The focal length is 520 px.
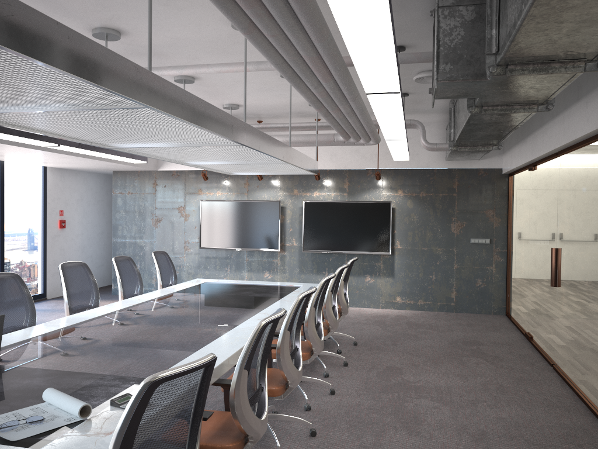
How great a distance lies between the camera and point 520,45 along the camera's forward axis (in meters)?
2.92

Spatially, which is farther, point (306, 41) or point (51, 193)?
point (51, 193)

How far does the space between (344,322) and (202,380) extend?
625 centimetres

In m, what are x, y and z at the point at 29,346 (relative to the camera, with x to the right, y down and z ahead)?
(-1.91, 0.87, 3.68)

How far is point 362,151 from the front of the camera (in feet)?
31.0

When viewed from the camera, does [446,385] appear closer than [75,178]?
Yes

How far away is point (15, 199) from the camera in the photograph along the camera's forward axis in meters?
9.21

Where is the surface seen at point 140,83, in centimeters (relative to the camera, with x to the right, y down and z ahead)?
(-84, -74, 274)

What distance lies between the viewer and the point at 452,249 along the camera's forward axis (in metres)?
9.13

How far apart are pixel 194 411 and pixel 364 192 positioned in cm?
758

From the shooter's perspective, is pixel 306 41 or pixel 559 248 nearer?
pixel 306 41

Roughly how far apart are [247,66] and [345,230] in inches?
190

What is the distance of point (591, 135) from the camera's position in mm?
4594

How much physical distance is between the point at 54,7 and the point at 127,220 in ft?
22.1

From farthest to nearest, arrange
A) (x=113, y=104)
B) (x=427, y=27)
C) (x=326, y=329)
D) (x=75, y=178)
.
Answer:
1. (x=75, y=178)
2. (x=326, y=329)
3. (x=427, y=27)
4. (x=113, y=104)

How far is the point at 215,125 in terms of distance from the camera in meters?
3.76

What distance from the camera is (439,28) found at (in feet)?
12.2

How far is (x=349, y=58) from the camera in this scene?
4.86 metres

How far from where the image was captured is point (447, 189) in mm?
9131

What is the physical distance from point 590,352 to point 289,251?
5.85 metres

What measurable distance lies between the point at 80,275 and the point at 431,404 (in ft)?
12.6

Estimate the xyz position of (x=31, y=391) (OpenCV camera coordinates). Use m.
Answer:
(-1.43, 0.89, 2.77)

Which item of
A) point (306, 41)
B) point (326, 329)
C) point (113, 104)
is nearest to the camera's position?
point (113, 104)
